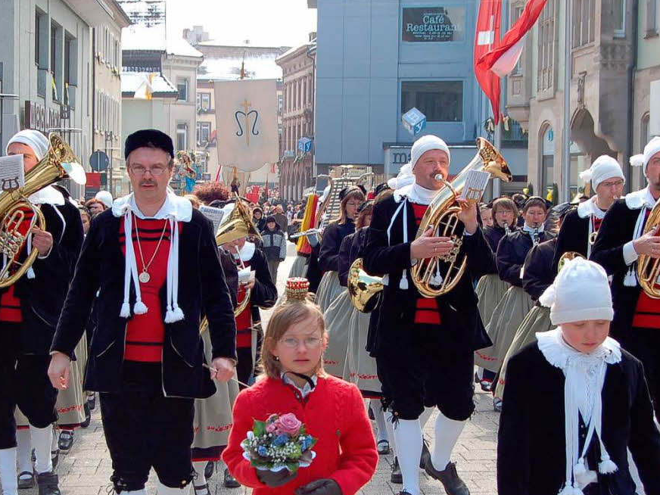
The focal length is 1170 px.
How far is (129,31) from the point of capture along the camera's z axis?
75946 mm

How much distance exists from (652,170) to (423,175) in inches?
47.6

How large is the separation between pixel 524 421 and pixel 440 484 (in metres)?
3.17

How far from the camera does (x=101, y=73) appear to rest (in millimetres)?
46145

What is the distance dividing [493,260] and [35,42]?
2722 cm

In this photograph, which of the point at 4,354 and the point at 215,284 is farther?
the point at 4,354

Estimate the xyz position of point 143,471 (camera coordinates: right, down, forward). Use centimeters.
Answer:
(-78, 94, 489)

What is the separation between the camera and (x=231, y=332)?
497 cm

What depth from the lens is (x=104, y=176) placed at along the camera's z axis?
43244mm

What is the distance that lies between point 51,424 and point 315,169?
49973 millimetres

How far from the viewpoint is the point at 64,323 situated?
497 cm

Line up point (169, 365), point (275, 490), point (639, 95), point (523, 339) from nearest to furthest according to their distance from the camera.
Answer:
point (275, 490), point (169, 365), point (523, 339), point (639, 95)

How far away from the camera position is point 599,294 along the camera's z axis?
12.5 ft

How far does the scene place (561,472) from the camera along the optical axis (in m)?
3.81

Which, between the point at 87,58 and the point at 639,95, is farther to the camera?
the point at 87,58

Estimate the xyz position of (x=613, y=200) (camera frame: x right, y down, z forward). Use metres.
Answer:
(1.75, -0.29, 7.24)

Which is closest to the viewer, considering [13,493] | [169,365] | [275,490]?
[275,490]

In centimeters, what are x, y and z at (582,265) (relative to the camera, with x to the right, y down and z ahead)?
(86, 6, 396)

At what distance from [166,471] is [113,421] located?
1.06ft

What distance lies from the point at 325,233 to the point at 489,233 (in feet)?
6.87

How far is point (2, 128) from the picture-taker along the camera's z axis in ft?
95.0

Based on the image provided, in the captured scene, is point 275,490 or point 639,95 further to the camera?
point 639,95

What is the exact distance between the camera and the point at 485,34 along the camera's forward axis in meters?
21.3
